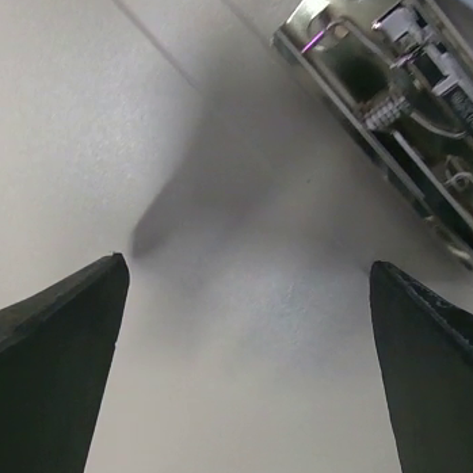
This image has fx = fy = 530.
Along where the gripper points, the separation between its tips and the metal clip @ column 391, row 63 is 28 mm.
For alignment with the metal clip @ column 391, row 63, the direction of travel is right.
